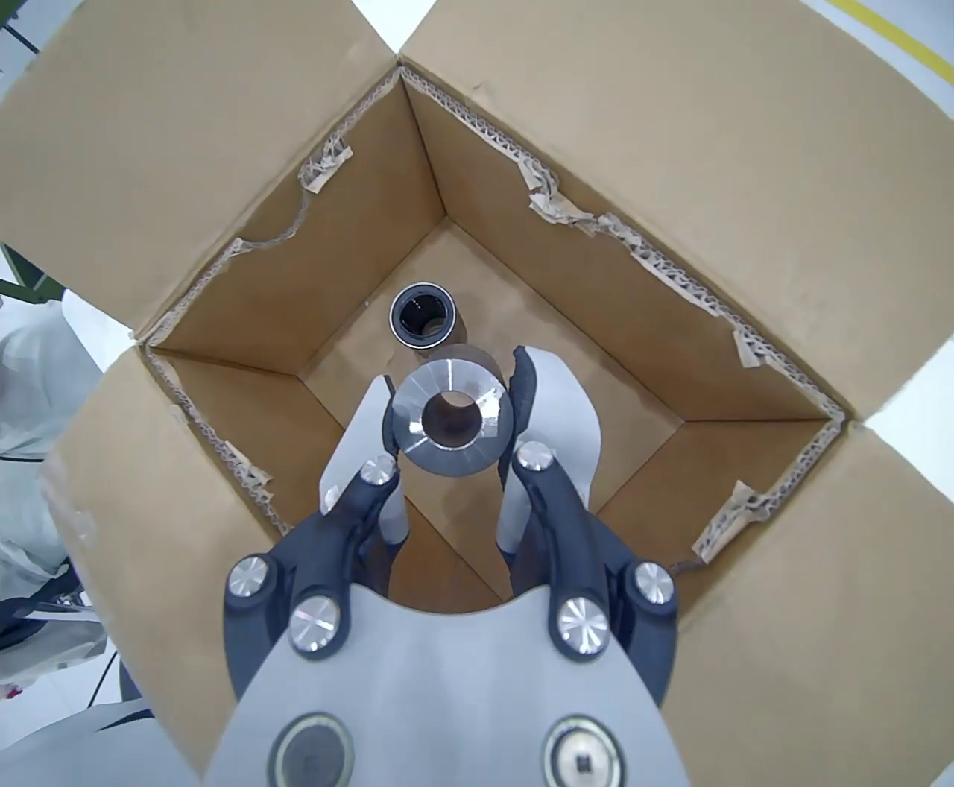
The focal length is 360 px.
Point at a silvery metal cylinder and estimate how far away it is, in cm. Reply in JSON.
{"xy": [435, 425], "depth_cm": 10.5}
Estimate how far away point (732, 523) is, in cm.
15.3
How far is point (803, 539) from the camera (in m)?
0.139
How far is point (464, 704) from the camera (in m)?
0.050
